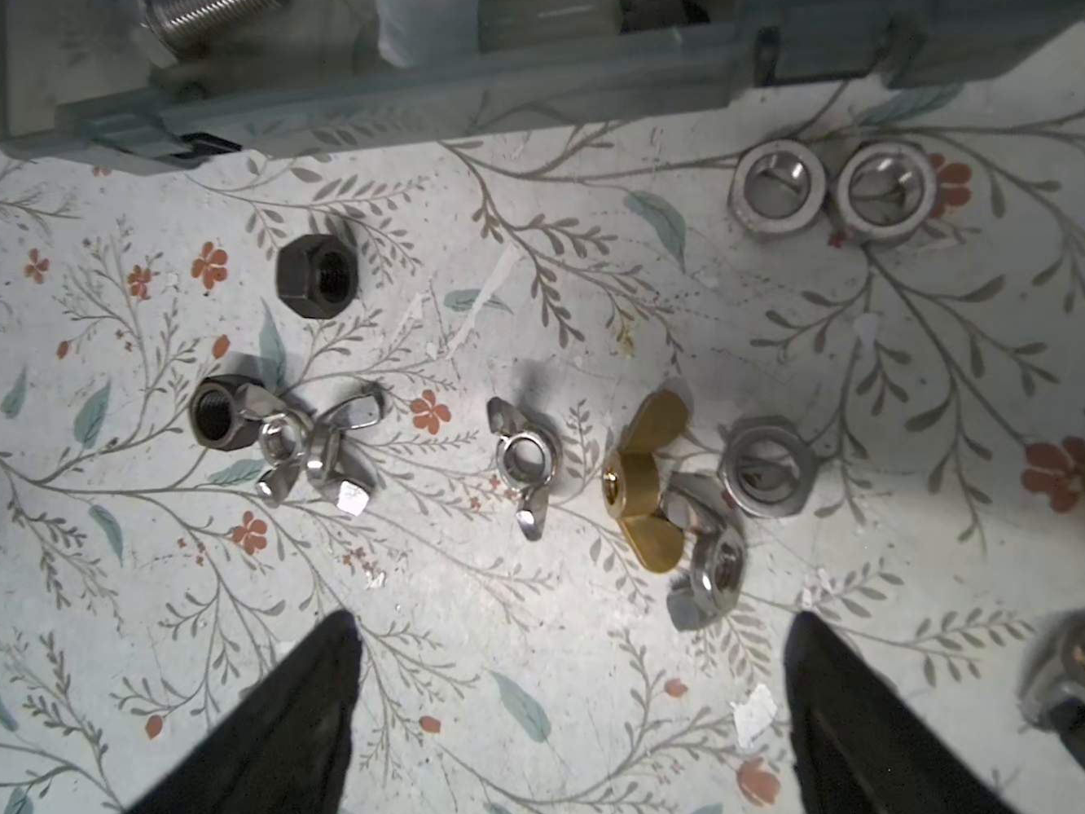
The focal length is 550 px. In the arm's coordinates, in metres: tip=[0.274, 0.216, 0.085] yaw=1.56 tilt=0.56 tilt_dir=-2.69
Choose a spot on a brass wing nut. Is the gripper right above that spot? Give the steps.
Brass wing nut: pixel (631, 485)
Where the gripper would land: (628, 523)
Offset right in the image ≈ 0.002 m
Offset up in the image ≈ 0.012 m
Image right, in the arm's axes = (cos(yaw), sin(yaw)) = (cos(1.56), sin(1.56)) = (0.011, 1.000)
Image up, in the arm's axes = (-sin(yaw), cos(yaw)) = (-1.000, 0.011)
Move = offset right × image right + offset up × image up = 0.002 × (0.011, 1.000) + 0.012 × (-1.000, 0.011) = (-0.012, 0.002) m
Target = tip + move = (0.274, 0.216) + (-0.012, 0.002) = (0.262, 0.218) m
Distance to move = √((-0.012)² + 0.002²) = 0.012 m
Lined up (within 0.02 m)? 0.012 < 0.02, so yes
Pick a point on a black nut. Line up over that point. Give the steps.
Black nut: pixel (317, 261)
Where the gripper would land: (628, 523)
Offset right in the image ≈ -0.098 m
Offset up in the image ≈ 0.072 m
Image right, in the arm's axes = (cos(yaw), sin(yaw)) = (cos(1.56), sin(1.56)) = (0.011, 1.000)
Image up, in the arm's axes = (-sin(yaw), cos(yaw)) = (-1.000, 0.011)
Move = offset right × image right + offset up × image up = -0.098 × (0.011, 1.000) + 0.072 × (-1.000, 0.011) = (-0.073, -0.097) m
Target = tip + move = (0.274, 0.216) + (-0.073, -0.097) = (0.201, 0.119) m
Distance to move = √((-0.073)² + (-0.097)²) = 0.121 m
Lined up already (within 0.02 m)? 0.121 ≥ 0.02, so no
